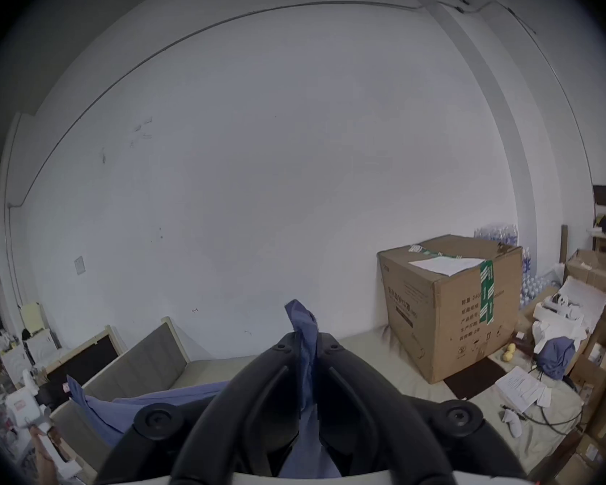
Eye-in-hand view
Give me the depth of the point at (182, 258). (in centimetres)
121.0
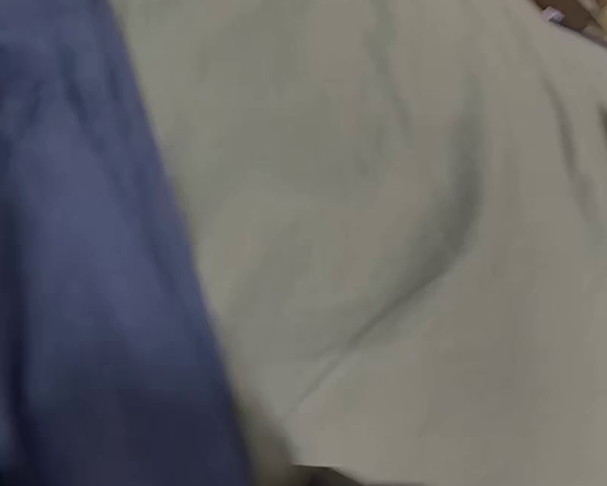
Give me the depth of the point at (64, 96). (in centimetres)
11.7
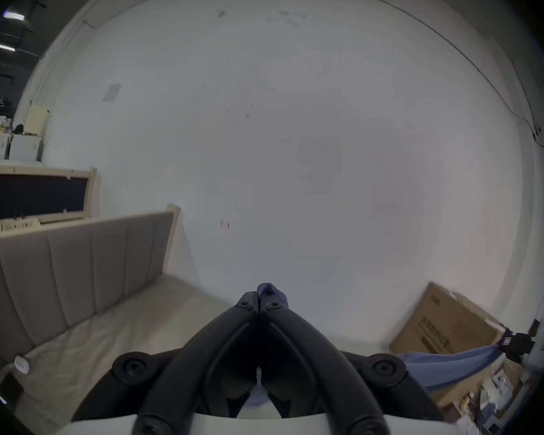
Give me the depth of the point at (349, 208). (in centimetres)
79.5
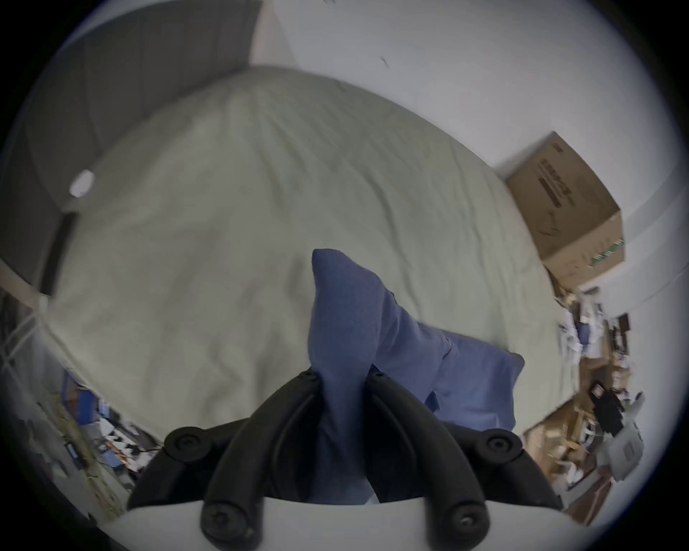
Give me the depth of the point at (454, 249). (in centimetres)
35.9
